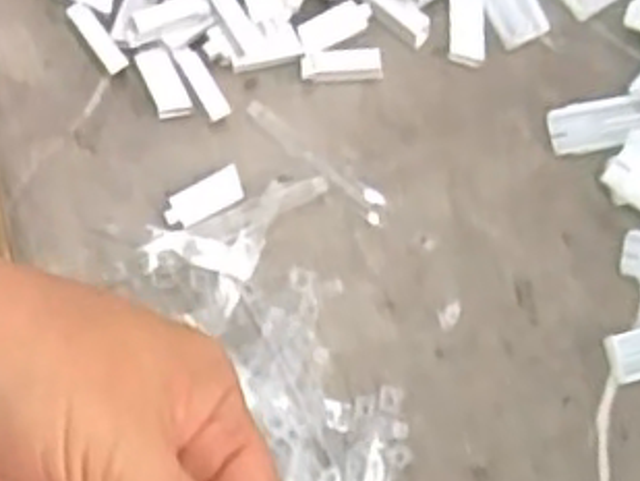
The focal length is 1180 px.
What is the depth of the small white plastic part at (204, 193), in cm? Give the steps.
Endpoints: (164, 219), (241, 180)
Physical span ≈ 2.5 cm
Span in the image = √((241 − 164)² + (219 − 180)²) = 86 px
Distance = focal length × physical span / span in the image = 1180 × 2.5 / 86 = 34.3 cm
